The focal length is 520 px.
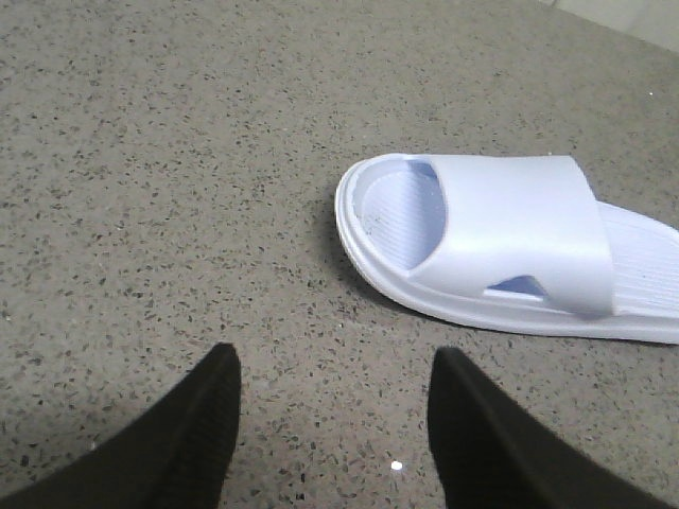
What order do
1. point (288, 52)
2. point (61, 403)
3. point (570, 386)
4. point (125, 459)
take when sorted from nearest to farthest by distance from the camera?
1. point (125, 459)
2. point (61, 403)
3. point (570, 386)
4. point (288, 52)

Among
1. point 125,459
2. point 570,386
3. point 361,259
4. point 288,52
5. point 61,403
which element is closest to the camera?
point 125,459

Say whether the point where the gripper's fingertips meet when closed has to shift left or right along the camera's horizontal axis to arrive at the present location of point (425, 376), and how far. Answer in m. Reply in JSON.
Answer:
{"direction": "right", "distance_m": 0.039}

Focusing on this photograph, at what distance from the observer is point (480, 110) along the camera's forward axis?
382 millimetres

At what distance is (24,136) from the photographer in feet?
0.800

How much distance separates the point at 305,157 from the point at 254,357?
4.88 inches

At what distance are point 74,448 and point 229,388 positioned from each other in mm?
115

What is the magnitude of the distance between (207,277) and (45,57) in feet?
0.502

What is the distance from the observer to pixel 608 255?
0.242 m

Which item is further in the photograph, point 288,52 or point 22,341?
point 288,52

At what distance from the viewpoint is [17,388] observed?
0.183 metres

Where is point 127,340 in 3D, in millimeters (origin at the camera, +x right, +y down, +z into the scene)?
(-83, 42, 205)

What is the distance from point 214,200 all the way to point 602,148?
12.01 inches

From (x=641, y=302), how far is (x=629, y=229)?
55 millimetres

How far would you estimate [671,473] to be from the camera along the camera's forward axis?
0.827 ft

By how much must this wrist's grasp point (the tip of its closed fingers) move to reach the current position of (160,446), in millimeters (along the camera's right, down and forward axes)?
(-24, -4, -44)

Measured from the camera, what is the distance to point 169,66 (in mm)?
303

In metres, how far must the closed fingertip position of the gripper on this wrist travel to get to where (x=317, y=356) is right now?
0.113

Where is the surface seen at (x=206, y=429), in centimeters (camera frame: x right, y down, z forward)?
(-2.2, 3.2, 8.5)

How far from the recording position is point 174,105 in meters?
0.286

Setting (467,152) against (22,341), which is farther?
(467,152)

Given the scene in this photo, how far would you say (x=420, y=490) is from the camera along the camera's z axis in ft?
0.683

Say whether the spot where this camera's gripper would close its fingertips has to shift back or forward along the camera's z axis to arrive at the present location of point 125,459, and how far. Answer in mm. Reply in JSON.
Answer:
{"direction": "back", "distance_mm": 48}

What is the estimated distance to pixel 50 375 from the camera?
0.620ft

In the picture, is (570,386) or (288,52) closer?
(570,386)

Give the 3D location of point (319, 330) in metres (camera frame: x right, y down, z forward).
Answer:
(-0.009, 0.043, 0.235)

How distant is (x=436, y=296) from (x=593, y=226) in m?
0.081
